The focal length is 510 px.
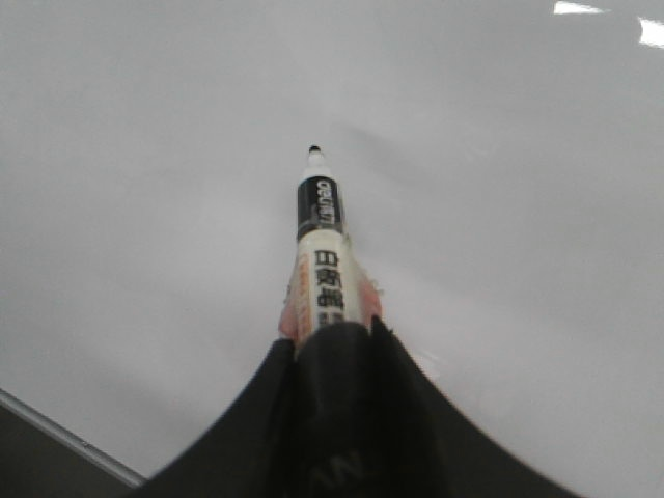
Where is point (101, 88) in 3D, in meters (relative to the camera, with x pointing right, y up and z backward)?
(-0.131, 0.086, -0.297)

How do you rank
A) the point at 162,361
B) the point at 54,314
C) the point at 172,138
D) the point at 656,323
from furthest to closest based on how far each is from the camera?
the point at 54,314, the point at 162,361, the point at 172,138, the point at 656,323

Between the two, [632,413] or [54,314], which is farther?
[54,314]

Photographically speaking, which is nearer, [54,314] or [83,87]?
[83,87]

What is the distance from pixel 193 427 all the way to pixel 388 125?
10.07 inches

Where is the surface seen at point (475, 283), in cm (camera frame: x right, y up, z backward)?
(6.9, -2.2, -23.9)

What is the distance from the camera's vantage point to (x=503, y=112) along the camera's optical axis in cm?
22.2

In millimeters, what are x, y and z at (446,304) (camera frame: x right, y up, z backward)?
(57, -33, -248)

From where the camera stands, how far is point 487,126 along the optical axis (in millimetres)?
226

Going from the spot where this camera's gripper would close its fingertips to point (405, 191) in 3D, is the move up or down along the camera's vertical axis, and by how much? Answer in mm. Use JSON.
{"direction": "up", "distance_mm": 54}

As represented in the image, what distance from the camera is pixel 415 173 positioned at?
0.790ft

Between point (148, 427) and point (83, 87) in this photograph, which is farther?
point (148, 427)

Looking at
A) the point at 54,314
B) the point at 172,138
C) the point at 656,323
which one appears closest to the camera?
the point at 656,323

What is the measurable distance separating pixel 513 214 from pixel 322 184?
12.5 centimetres

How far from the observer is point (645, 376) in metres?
0.220

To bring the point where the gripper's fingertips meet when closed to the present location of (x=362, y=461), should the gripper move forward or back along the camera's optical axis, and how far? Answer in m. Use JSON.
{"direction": "back", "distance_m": 0.044}

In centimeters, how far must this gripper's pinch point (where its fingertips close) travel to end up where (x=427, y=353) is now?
15.6

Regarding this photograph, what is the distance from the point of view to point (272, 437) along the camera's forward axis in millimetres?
76

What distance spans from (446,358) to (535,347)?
0.043 meters

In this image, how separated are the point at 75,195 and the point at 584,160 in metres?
0.296

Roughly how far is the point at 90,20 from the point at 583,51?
0.252 meters

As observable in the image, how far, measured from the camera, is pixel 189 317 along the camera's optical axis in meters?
0.328

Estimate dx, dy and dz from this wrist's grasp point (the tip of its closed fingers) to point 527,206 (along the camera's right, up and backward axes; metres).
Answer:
(0.085, 0.045, -0.110)

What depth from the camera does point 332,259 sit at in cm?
11.6

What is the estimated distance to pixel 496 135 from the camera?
225mm

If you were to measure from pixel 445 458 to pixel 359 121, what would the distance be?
0.196 meters

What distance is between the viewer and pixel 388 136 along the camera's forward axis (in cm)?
24.2
